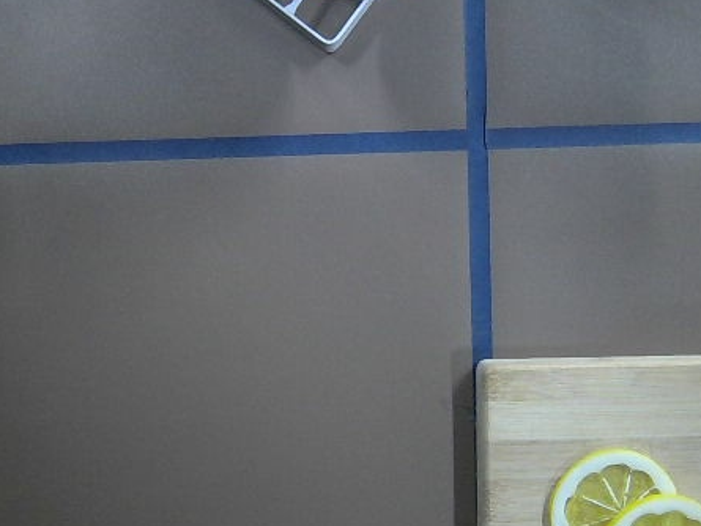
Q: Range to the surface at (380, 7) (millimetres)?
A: ~349 mm.
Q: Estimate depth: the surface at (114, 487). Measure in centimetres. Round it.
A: ~34 cm.
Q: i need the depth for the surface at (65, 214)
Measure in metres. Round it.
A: ~0.34 m.
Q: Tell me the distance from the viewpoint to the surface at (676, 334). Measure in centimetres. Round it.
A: ~35 cm.
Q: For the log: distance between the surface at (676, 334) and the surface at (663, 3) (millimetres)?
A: ~156 mm.
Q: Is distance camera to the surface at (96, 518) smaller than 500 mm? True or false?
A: True.
